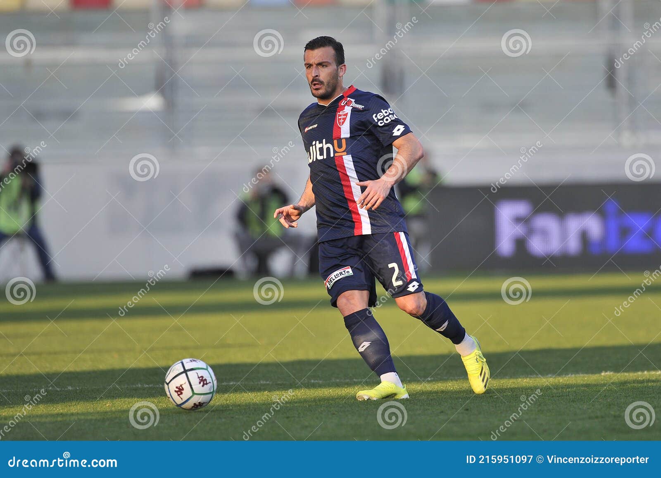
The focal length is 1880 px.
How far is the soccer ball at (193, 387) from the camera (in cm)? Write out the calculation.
Edge pixels: (164, 383), (217, 383)
True size ≈ 29.4 cm
Size in the image = 217 - 164 = 53 px
Distance from the camera = focal length · true size / size in the image = 1880 · 29.4 / 53 = 1042.9 cm
